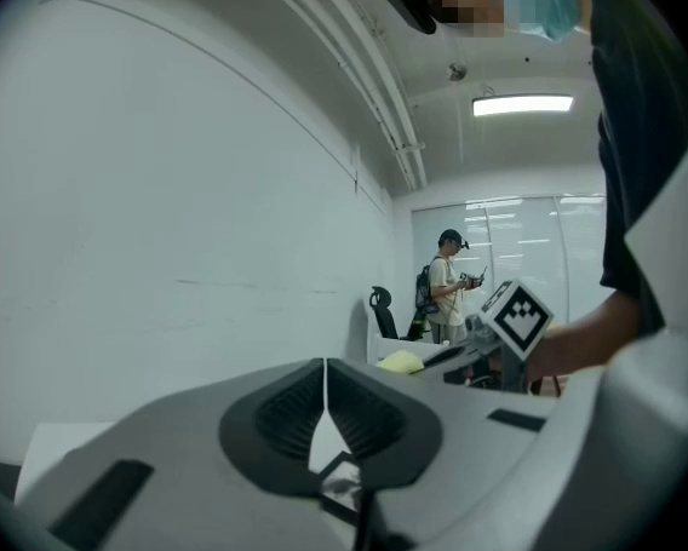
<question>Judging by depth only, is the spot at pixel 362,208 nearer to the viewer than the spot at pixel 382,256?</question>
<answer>yep</answer>
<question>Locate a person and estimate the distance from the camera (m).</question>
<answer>448,288, 1.56 m</answer>
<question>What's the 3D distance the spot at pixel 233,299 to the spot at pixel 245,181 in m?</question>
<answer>approximately 0.53 m</answer>
